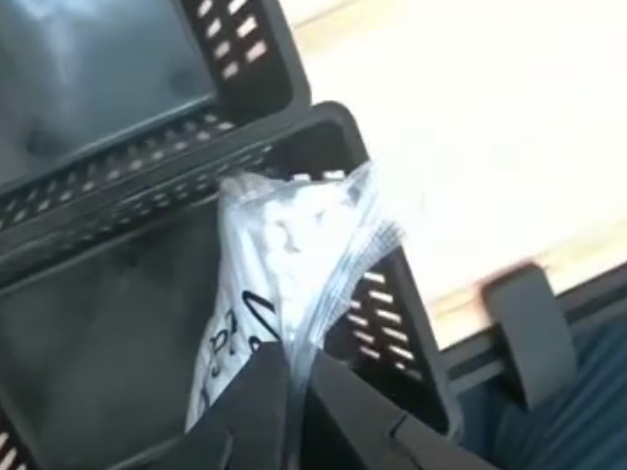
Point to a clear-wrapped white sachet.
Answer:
(280, 263)

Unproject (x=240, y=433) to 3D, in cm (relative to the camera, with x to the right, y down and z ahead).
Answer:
(-0.9, 2.4, 6.6)

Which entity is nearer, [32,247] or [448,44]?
[32,247]

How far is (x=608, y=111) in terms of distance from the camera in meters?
0.248

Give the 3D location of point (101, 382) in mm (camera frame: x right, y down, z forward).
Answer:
(-80, 56, 206)

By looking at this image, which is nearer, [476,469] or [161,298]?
[476,469]

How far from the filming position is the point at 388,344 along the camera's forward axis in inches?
7.34

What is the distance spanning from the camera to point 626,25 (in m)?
0.243

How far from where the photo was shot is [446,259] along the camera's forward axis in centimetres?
23.8

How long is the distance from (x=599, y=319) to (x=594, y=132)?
0.264 feet

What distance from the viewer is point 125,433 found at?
0.212 metres

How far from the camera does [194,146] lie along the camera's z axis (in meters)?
0.157

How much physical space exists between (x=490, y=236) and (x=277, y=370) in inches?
6.79

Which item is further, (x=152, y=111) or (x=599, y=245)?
(x=599, y=245)

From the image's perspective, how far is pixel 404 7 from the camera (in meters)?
0.216

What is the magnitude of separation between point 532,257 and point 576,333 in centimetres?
4.2

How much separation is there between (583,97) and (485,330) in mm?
101

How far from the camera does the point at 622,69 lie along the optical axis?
246mm
